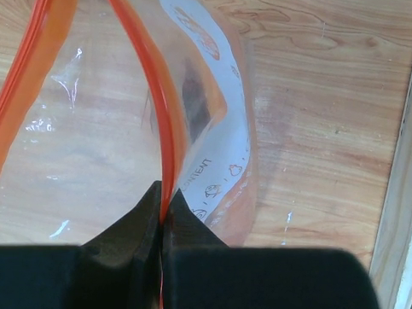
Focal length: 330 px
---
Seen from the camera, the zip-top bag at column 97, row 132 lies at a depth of 34.4 cm.
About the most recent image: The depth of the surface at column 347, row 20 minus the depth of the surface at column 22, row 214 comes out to -5.5 cm.
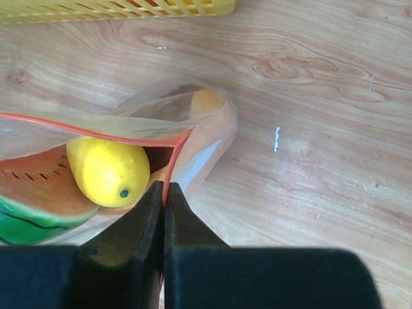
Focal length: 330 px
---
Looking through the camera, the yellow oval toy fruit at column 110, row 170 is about 24.8 cm away.
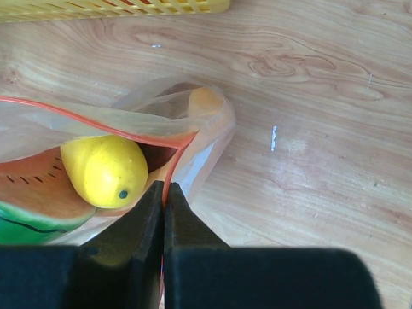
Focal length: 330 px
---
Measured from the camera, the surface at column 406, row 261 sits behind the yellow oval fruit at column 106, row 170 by 10.4 cm.
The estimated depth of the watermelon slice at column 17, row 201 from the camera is 22.9 cm.
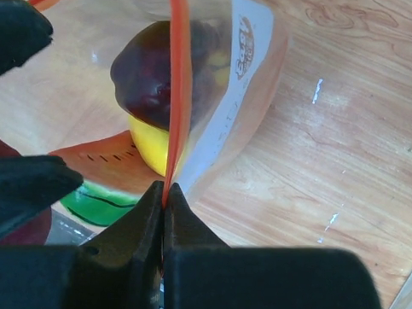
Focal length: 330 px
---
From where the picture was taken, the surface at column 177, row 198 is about 12.1 cm away.
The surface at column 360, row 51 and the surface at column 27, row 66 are 38.5 cm apart.
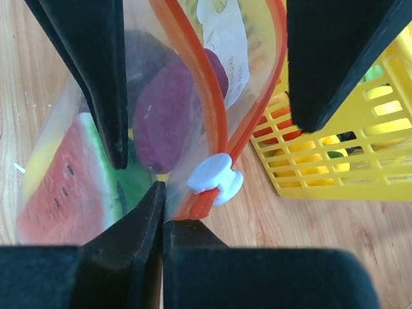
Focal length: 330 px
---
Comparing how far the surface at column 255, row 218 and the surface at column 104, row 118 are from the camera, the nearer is the surface at column 104, row 118.
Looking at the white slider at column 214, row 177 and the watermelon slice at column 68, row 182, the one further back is the watermelon slice.
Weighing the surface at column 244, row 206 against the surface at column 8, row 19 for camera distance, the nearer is the surface at column 8, row 19.
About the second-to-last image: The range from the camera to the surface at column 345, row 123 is 35.1 cm.
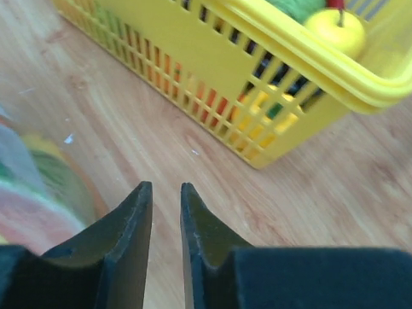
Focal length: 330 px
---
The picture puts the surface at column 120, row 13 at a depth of 34.3 cm.
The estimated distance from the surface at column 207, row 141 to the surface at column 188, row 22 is 18.6 cm.
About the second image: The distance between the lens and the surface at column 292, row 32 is 33.5 cm.
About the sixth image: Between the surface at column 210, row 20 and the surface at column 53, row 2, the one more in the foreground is the surface at column 210, row 20.
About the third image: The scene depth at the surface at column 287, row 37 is 32.9 cm.
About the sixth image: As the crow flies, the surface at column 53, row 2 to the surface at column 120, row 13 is 17.6 cm.
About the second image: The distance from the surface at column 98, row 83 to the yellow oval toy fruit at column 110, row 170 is 16.5 cm.
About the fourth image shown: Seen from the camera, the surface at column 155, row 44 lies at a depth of 19.4 cm.
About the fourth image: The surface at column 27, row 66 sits 40.4 cm from the camera.
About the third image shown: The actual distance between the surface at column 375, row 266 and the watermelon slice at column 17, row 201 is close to 34.3 cm.
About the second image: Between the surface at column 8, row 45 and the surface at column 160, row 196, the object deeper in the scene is the surface at column 8, row 45.
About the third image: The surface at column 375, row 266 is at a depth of 35.4 cm.
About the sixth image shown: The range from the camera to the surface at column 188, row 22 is 27.8 cm.
